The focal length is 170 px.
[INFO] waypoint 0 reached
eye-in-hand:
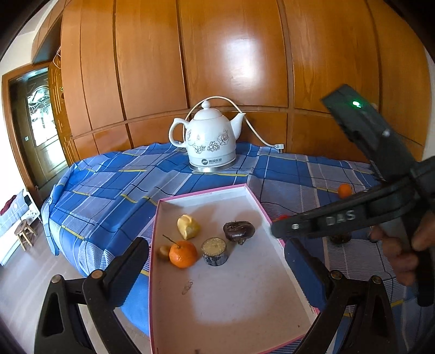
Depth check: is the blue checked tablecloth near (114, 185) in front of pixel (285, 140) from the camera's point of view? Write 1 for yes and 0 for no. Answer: 1
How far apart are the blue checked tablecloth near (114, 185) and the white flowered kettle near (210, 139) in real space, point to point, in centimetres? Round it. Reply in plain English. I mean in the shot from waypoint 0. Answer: 35 cm
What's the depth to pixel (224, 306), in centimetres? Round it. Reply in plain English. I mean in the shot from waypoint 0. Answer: 17 cm or so.
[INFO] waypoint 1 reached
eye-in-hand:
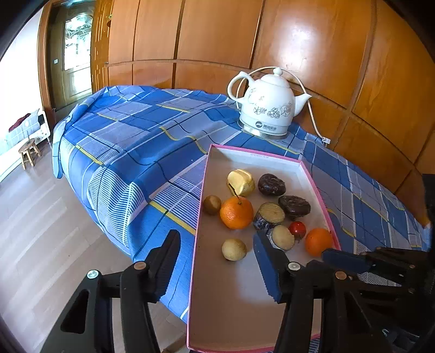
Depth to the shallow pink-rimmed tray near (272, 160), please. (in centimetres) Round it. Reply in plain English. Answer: Depth: 31 cm.
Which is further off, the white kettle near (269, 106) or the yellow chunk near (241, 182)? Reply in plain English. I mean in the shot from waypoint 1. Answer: The white kettle is further away.
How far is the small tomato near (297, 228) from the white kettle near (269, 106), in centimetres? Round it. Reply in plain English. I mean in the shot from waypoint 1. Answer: About 31 cm.
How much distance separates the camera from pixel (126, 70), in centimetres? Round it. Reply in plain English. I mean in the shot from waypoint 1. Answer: Looks like 76 cm.
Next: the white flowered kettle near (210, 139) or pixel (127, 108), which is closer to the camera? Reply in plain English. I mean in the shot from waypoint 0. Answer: That would be the white flowered kettle near (210, 139).
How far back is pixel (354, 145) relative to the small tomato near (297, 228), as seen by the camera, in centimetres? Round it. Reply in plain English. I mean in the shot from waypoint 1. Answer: Roughly 24 cm farther from the camera.
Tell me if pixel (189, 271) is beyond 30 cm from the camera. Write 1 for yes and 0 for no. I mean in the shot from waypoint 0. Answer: 0
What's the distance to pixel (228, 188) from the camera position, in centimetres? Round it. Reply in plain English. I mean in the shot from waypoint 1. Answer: Looks like 26 cm.
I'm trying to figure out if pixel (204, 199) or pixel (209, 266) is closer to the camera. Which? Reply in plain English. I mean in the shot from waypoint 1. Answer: Pixel (209, 266) is closer to the camera.
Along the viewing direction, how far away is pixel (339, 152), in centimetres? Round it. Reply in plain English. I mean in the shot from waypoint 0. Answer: Roughly 50 cm.
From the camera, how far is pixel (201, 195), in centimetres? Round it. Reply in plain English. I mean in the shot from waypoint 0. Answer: Close to 35 cm.
